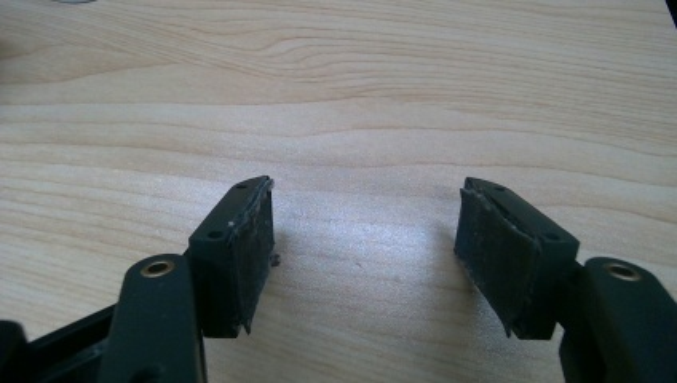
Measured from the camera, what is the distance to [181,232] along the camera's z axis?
109mm

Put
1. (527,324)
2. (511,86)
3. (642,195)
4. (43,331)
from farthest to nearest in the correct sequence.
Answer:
(511,86) > (642,195) > (43,331) > (527,324)

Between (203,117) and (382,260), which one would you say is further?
(203,117)

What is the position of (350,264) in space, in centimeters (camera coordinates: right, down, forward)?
(0.4, 2.2, 10.5)

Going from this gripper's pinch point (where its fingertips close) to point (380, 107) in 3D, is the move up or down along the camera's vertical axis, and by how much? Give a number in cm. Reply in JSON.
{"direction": "up", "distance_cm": 3.9}

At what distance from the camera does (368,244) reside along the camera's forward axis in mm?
108

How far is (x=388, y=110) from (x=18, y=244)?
131 millimetres

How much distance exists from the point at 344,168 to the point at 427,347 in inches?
2.41

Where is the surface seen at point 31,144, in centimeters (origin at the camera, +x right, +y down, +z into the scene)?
(-11.1, -1.7, 12.5)

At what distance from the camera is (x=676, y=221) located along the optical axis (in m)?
0.113

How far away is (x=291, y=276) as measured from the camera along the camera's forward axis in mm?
103

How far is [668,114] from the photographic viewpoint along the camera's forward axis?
13.5 centimetres

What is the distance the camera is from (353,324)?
9.6cm

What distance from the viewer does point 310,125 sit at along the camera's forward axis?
0.130 metres

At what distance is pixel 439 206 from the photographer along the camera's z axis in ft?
0.375

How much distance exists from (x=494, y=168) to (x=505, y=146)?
12 mm

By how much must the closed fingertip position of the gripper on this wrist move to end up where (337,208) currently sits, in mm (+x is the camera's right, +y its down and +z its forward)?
(-9, -1, 1)

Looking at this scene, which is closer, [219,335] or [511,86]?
[219,335]

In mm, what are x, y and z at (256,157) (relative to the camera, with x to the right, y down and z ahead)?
(-29, -12, 123)

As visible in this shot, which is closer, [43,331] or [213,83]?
[43,331]

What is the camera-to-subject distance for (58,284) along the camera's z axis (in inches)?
3.97

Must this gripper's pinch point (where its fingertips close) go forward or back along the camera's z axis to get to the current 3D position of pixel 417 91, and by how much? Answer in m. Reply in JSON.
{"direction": "forward", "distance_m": 0.027}

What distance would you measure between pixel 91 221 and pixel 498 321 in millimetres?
128

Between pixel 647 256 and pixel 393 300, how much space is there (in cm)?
8.1

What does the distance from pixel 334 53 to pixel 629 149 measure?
0.120 m

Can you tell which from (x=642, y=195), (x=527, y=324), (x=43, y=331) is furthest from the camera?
(x=642, y=195)

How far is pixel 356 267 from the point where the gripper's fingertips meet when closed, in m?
0.019
